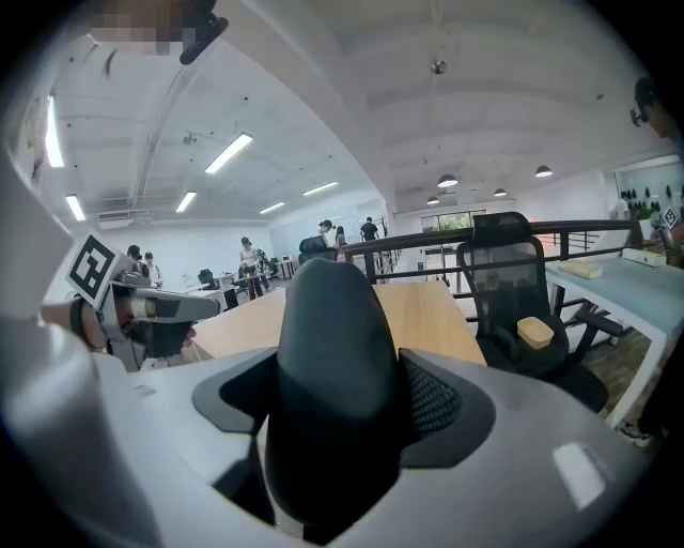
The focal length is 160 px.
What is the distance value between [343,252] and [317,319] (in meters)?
1.006

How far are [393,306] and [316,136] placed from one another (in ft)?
12.927

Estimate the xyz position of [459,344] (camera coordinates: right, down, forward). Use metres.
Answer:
(0.283, 0.178, 0.315)

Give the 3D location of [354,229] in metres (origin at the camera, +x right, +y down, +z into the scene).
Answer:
(0.418, -1.327, 5.130)

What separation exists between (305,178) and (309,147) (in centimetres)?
147.0

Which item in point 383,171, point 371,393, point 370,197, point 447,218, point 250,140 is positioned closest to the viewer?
point 371,393

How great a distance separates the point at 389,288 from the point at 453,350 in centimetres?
53.9

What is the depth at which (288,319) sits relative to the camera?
0.315 feet

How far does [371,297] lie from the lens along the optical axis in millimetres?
105

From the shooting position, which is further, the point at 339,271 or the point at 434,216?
the point at 434,216

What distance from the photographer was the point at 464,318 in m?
0.409

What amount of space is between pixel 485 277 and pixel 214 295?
255.0cm

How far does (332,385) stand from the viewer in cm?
7.8

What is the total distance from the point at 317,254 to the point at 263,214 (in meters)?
5.383

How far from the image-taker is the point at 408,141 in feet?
10.259

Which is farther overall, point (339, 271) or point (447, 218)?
point (447, 218)

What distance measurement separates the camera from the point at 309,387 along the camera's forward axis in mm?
78

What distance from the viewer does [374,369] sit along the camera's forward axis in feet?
0.275

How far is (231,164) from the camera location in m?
3.002

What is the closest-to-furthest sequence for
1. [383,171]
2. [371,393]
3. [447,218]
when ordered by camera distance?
[371,393]
[383,171]
[447,218]

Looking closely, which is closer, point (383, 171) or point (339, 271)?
point (339, 271)

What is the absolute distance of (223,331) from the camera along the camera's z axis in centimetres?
58.3

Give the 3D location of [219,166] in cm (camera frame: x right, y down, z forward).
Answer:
(-204.2, -174.0, 202.4)
